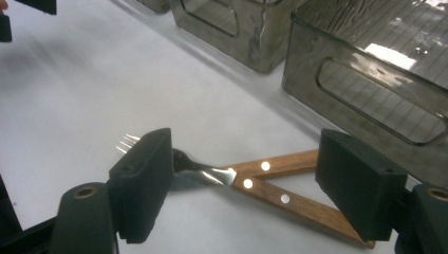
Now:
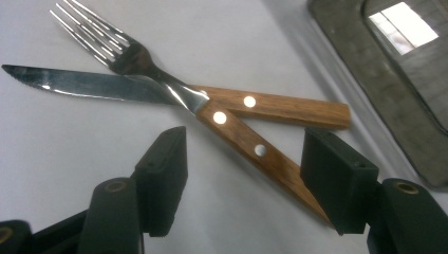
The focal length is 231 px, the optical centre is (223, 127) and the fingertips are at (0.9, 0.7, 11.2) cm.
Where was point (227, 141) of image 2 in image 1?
[259, 199]
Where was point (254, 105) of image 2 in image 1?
[269, 167]
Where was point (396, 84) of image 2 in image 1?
[366, 121]
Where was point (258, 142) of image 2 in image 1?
[281, 193]
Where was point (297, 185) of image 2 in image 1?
[323, 218]
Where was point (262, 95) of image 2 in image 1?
[273, 158]
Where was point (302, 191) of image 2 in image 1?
[329, 221]
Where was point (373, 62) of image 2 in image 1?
[343, 112]
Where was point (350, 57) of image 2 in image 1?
[326, 112]
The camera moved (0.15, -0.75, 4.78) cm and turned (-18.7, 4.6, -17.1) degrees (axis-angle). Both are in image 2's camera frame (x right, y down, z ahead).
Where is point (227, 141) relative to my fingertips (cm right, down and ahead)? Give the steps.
Same point in image 1: (259, 199)
Lens distortion: small
Without the rotation = (259, 199) rotated by (18.7, -4.6, 17.1) degrees = (228, 126)
Parallax in y = 126 − 141 = -15 px
Pixels from centre = 126 − 127 = -1 px
Depth = (focal length × move down − pixels from centre × move ahead) ÷ parallax = (231 × (-0.75) − (-1) × 4.78) ÷ (-15) = (-173.25 − (-4.78)) ÷ (-15) = -168.47 ÷ (-15) = 11.2 cm
Right of the camera = (x − centre x) × depth ÷ focal length = (227 − 223) × 11.2 ÷ 231 = 0.2 cm
Down from the camera = (y − centre y) × depth ÷ focal length = (141 − 127) × 11.2 ÷ 231 = 0.7 cm
From the fingertips = (right, down, depth) − fingertips = (0.2, 0.7, 11.2) − (0.9, 0.7, 11.2) = (-0.7, 0.0, 0.0) cm
If I closed now, would that point be between the fingertips? yes
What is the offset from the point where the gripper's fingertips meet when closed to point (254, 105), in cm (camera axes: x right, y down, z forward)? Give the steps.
Same point in image 1: (269, 167)
Lens distortion: small
Without the rotation = (269, 167) rotated by (18.7, -4.6, 17.1) degrees = (247, 101)
Parallax in x = 247 − 254 = -7 px, too small to triangulate
Depth by eye ≈ 13.1 cm
Right of the camera = (x − centre x) × depth ÷ focal length = (254 − 223) × 13.1 ÷ 231 = 1.8 cm
Down from the camera = (y − centre y) × depth ÷ focal length = (105 − 127) × 13.1 ÷ 231 = -1.2 cm
From the fingertips = (right, down, depth) − fingertips = (1.8, -1.2, 13.1) − (0.9, 0.7, 11.2) = (0.9, -1.9, 1.9) cm
If I closed now, would that point be between the fingertips? no
